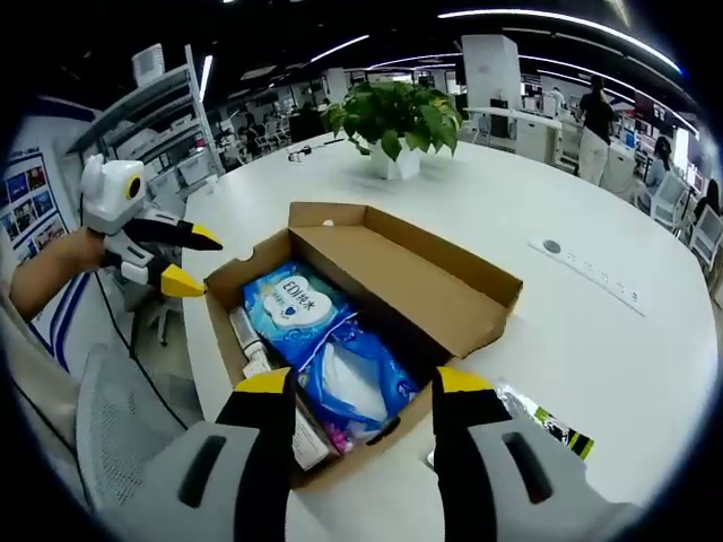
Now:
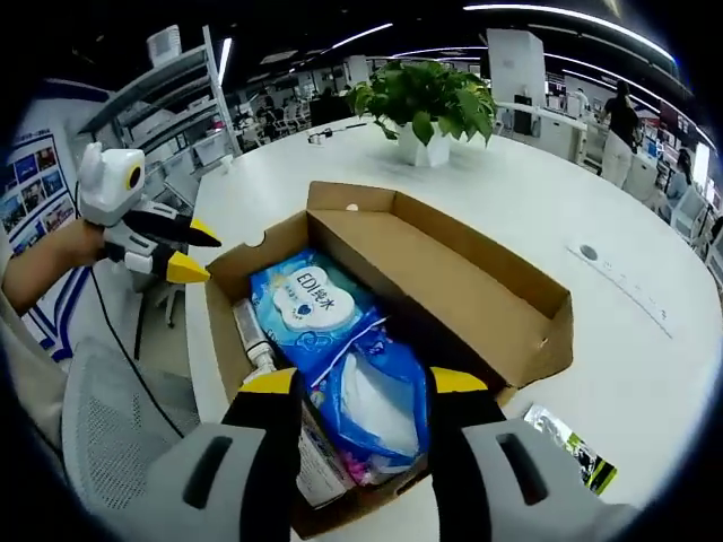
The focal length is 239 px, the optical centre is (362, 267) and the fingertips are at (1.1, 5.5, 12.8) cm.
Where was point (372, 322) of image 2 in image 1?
[345, 316]
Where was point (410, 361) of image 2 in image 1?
[378, 346]
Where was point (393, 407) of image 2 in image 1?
[365, 382]
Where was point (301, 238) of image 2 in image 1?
[284, 252]
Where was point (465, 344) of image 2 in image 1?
[421, 330]
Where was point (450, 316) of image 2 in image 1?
[409, 309]
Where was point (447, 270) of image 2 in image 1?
[410, 272]
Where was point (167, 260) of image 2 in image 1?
[161, 273]
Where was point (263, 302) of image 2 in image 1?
[255, 307]
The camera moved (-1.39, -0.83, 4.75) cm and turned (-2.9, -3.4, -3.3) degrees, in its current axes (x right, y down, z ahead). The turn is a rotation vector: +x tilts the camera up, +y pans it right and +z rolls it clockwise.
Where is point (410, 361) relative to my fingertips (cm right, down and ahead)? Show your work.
Same point in image 1: (378, 346)
Lens distortion: too large to triangulate
Estimated depth ≈ 16.9 cm
Right of the camera ≈ 3.7 cm
Down from the camera ≈ 7.2 cm
Offset = (right, down, depth) - fingertips = (3.7, 7.2, 16.9) - (1.1, 5.5, 12.8) = (2.6, 1.7, 4.1) cm
Between the fingers? no
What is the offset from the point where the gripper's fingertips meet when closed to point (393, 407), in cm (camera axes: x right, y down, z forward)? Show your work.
Same point in image 1: (365, 382)
Lens distortion: too large to triangulate
Estimated depth ≈ 14.7 cm
Right of the camera ≈ 2.2 cm
Down from the camera ≈ 9.9 cm
Offset = (right, down, depth) - fingertips = (2.2, 9.9, 14.7) - (1.1, 5.5, 12.8) = (1.1, 4.4, 1.9) cm
Between the fingers? no
